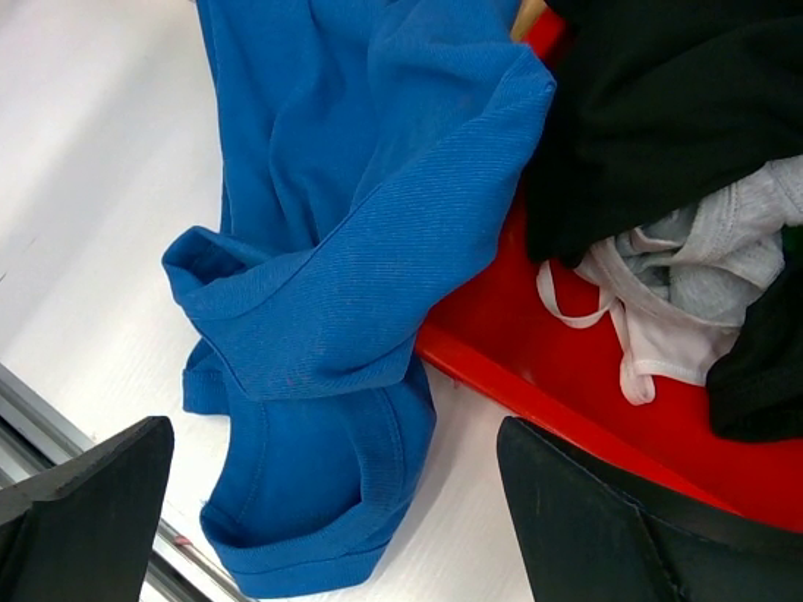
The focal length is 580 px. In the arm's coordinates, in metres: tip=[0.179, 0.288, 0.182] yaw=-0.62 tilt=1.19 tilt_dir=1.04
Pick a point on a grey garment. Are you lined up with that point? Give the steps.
Grey garment: pixel (709, 257)
Spot straight below the gripper: (400, 479)
Offset right in the image ≈ 0.136 m
Offset up in the image ≈ 0.083 m
Image right, in the arm's axes = (cos(yaw), sin(yaw)) = (cos(-0.62), sin(-0.62)) = (0.814, -0.581)
Image up, in the arm's axes = (-sin(yaw), cos(yaw)) = (0.581, 0.814)
Move = offset right * image right + offset up * image up = 0.136 * (0.814, -0.581) + 0.083 * (0.581, 0.814) = (0.159, -0.011) m
Goal = tip + move = (0.179, 0.288) + (0.159, -0.011) = (0.338, 0.277) m
Length of the move = sqrt(0.159^2 + (-0.011)^2) = 0.159 m
Lined up (within 0.02 m)? 0.159 >= 0.02, so no
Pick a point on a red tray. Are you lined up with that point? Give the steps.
Red tray: pixel (488, 336)
Spot straight below the gripper: (400, 479)
Offset right in the image ≈ 0.047 m
Offset up in the image ≈ 0.078 m
Image right, in the arm's axes = (cos(yaw), sin(yaw)) = (cos(-0.62), sin(-0.62)) = (0.814, -0.581)
Image up, in the arm's axes = (-sin(yaw), cos(yaw)) = (0.581, 0.814)
Move = offset right * image right + offset up * image up = 0.047 * (0.814, -0.581) + 0.078 * (0.581, 0.814) = (0.084, 0.036) m
Goal = tip + move = (0.179, 0.288) + (0.084, 0.036) = (0.263, 0.324) m
Length of the move = sqrt(0.084^2 + 0.036^2) = 0.091 m
Lined up (within 0.02 m)? 0.091 >= 0.02, so no
